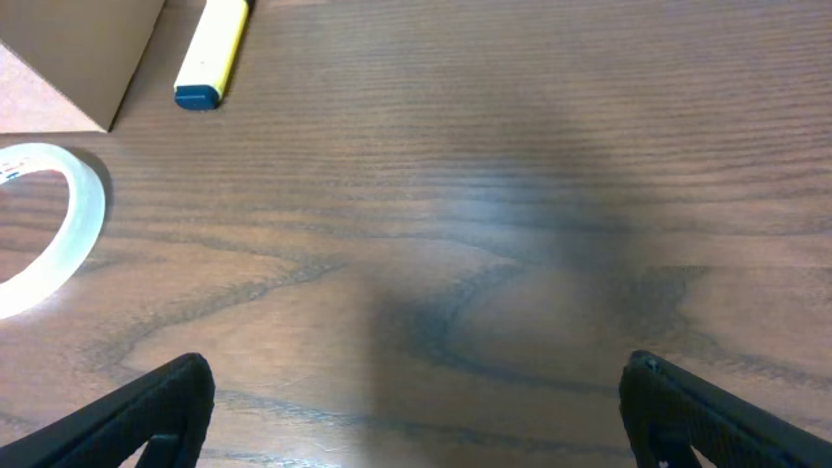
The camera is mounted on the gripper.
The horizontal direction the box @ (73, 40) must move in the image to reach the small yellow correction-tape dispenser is right.
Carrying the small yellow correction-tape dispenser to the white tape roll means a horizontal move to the left in the frame.
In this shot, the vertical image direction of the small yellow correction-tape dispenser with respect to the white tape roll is up.
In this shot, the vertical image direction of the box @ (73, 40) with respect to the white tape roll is up.
